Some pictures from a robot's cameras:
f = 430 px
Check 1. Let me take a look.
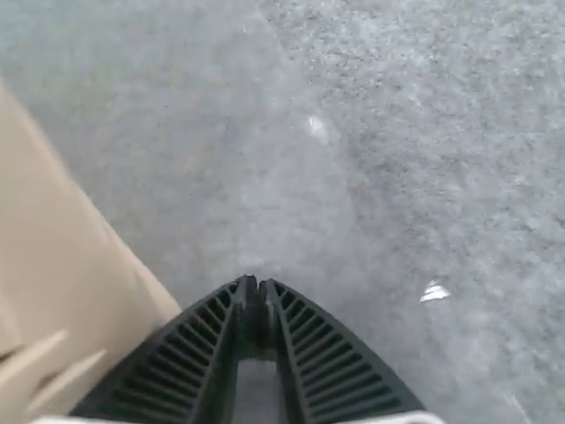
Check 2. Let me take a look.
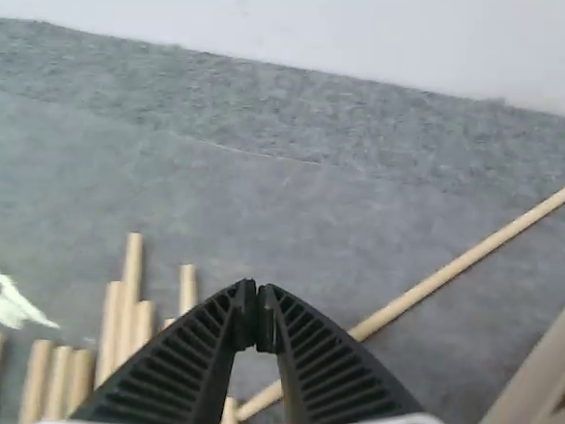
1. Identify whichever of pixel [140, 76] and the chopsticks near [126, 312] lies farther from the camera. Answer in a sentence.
The farther one is pixel [140, 76].
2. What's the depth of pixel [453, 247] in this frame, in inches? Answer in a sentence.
I'd say 8.1 inches.
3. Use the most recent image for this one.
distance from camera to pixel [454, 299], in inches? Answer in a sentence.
I'd say 7.4 inches.
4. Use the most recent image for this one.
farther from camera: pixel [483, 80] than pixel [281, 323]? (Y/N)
Y
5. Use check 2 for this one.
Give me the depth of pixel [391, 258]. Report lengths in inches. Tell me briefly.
Around 8.0 inches.
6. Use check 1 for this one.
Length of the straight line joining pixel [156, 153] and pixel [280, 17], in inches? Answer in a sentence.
My estimate is 3.5 inches.
